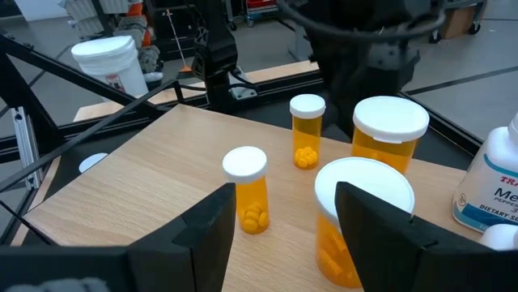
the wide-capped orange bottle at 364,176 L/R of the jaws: right
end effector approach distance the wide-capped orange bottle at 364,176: 0.8 inches
